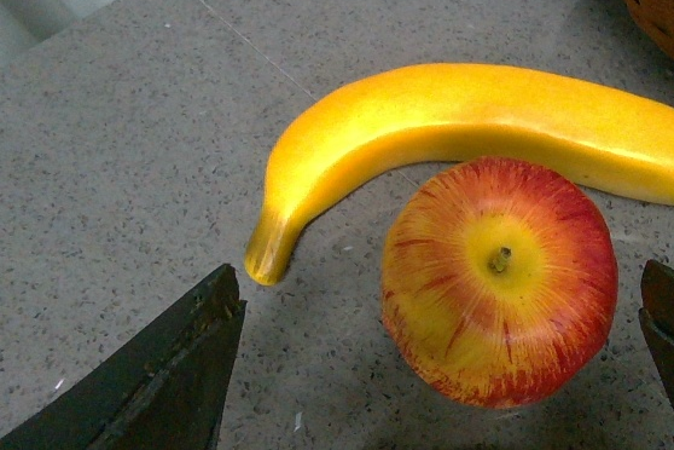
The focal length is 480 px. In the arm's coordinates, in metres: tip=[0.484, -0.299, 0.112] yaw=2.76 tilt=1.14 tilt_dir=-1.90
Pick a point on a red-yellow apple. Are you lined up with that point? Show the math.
Red-yellow apple: pixel (500, 264)
Where the gripper would land, going straight down: (431, 303)
Offset right in the picture ≈ 0.019 m
Offset up in the picture ≈ 0.012 m
Picture right, in the arm's axes = (cos(yaw), sin(yaw)) = (cos(2.76), sin(2.76)) = (-0.928, 0.372)
Picture up, in the arm's axes = (-sin(yaw), cos(yaw)) = (-0.372, -0.928)
Move = offset right × picture right + offset up × picture up = 0.019 × (-0.928, 0.372) + 0.012 × (-0.372, -0.928) = (-0.022, -0.004) m
Goal = tip + move = (0.484, -0.299) + (-0.022, -0.004) = (0.462, -0.303) m
Length of the move = √((-0.022)² + (-0.004)²) = 0.022 m
Lined up (within 0.02 m)? 0.022 ≥ 0.02, so no
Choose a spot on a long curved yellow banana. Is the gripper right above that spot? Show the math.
Long curved yellow banana: pixel (616, 142)
Where the gripper would land, going straight down: (431, 303)
Offset right in the picture ≈ 0.070 m
Offset up in the picture ≈ 0.068 m
Picture right, in the arm's axes = (cos(yaw), sin(yaw)) = (cos(2.76), sin(2.76)) = (-0.928, 0.372)
Picture up, in the arm's axes = (-sin(yaw), cos(yaw)) = (-0.372, -0.928)
Move = offset right × picture right + offset up × picture up = 0.070 × (-0.928, 0.372) + 0.068 × (-0.372, -0.928) = (-0.090, -0.037) m
Goal = tip + move = (0.484, -0.299) + (-0.090, -0.037) = (0.394, -0.336) m
Length of the move = √((-0.090)² + (-0.037)²) = 0.097 m
Lined up (within 0.02 m)? 0.097 ≥ 0.02, so no
